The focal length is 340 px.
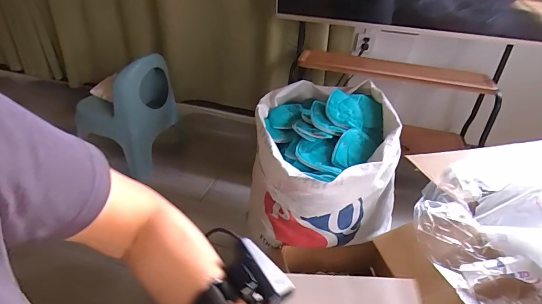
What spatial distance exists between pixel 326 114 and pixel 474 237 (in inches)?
16.07

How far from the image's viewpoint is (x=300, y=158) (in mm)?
777

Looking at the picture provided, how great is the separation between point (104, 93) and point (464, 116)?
1.59 meters

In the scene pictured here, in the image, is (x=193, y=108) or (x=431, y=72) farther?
(x=193, y=108)

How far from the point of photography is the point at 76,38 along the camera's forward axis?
1.89m

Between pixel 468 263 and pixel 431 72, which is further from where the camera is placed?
pixel 431 72

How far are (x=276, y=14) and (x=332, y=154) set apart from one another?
1.00m

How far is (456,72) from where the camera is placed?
1404 mm

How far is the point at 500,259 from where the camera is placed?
60.2 cm

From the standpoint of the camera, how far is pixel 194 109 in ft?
6.60

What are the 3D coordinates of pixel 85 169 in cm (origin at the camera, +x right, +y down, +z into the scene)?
(-15.3, 1.4, 28.2)

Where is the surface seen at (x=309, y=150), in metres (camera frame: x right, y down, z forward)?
(0.091, -0.003, 0.803)

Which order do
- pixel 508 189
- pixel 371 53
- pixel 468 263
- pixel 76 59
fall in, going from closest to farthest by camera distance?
pixel 468 263 < pixel 508 189 < pixel 371 53 < pixel 76 59

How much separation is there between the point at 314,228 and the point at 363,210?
12.6 centimetres

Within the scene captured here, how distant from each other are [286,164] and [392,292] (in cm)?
39.3

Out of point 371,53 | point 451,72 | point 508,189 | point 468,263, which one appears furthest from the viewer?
point 371,53

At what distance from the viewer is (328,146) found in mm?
803

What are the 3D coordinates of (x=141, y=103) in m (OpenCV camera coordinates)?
(-0.555, -0.209, 1.459)

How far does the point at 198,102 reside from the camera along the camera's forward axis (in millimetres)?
2006

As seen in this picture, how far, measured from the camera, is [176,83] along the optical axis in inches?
81.49

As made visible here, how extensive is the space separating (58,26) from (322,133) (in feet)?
5.72

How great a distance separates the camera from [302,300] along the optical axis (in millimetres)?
359
